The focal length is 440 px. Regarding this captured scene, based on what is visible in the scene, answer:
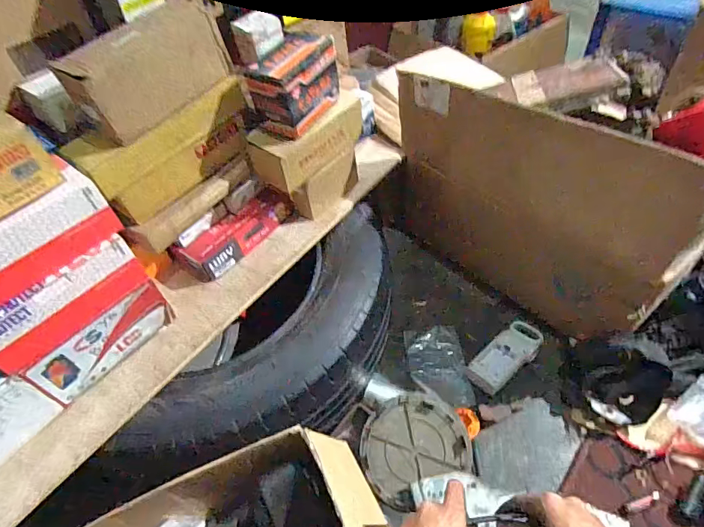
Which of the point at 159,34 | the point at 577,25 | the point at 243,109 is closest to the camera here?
the point at 159,34

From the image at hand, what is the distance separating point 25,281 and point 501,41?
125.5 centimetres

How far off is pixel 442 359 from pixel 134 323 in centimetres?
50.6

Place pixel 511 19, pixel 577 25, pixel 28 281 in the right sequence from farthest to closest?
pixel 577 25 → pixel 511 19 → pixel 28 281

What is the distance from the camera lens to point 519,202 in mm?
739

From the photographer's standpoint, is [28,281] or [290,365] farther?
[290,365]

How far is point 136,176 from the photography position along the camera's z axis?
1.942 feet

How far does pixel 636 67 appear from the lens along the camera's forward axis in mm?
747

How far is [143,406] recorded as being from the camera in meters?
0.575

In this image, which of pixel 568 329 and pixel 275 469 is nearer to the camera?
pixel 275 469

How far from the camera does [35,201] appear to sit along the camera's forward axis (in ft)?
1.524

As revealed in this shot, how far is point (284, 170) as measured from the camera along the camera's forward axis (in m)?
0.654

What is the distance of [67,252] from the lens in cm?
49.3

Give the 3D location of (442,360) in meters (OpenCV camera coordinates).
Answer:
(0.162, 0.174, 0.794)

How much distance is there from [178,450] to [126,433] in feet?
0.228

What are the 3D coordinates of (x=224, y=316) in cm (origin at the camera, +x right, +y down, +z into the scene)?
(-18.7, 7.7, 64.5)

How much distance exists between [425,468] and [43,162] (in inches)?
24.62

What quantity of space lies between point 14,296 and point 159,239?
20.7 cm

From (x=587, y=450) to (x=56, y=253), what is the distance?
0.777 metres

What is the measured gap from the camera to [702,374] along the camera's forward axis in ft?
2.218

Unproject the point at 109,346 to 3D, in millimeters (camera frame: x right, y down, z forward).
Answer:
(-320, 109, 584)

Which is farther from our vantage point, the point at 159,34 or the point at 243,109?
the point at 243,109

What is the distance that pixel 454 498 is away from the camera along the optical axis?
1.514 ft
